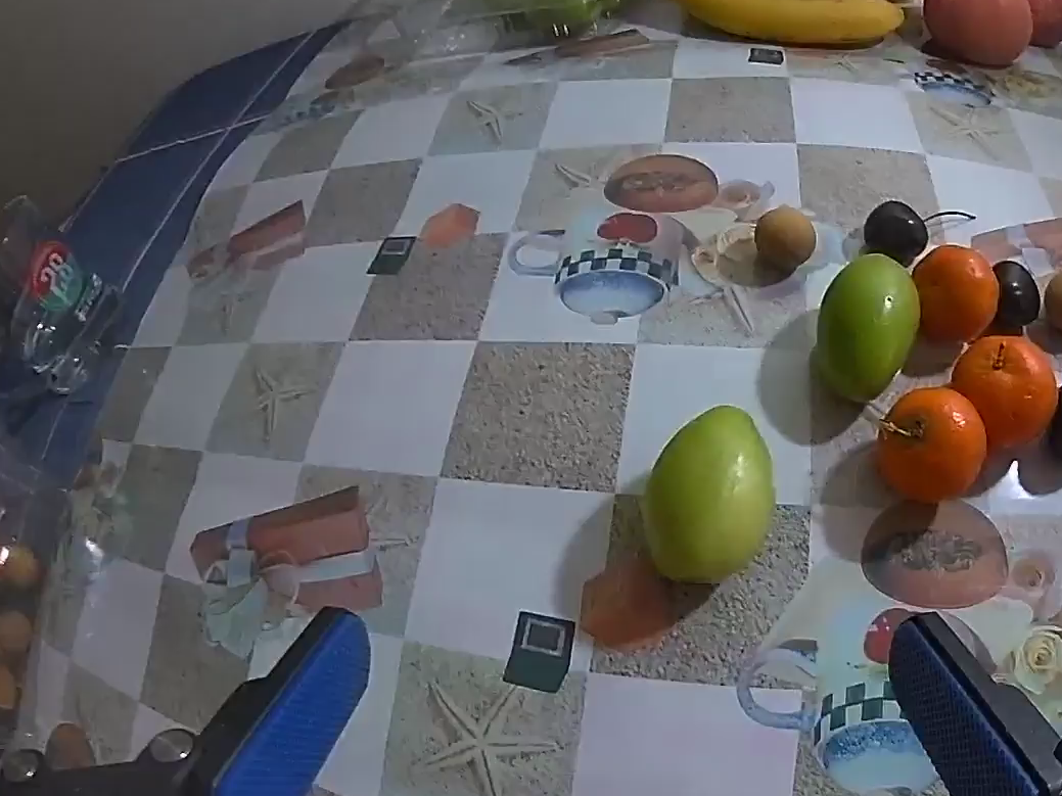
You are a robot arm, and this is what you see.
The green fruit at column 706, row 504 width? Roughly is fine. Tell me briefly.
The green fruit at column 706, row 504 is approximately 4 cm in width.
